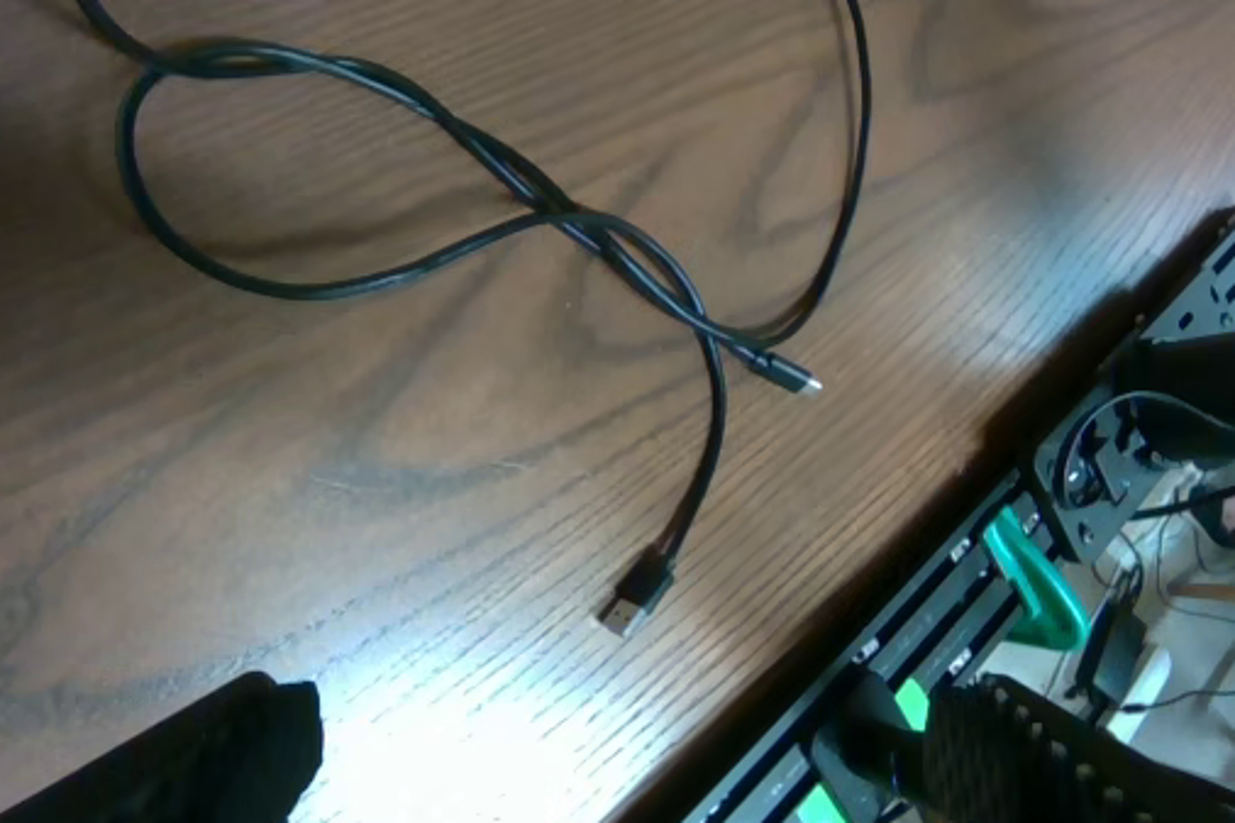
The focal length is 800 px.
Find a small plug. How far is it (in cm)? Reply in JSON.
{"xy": [648, 582], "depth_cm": 30.5}
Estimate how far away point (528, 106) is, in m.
0.299
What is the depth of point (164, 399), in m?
0.238
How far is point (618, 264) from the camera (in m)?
0.309
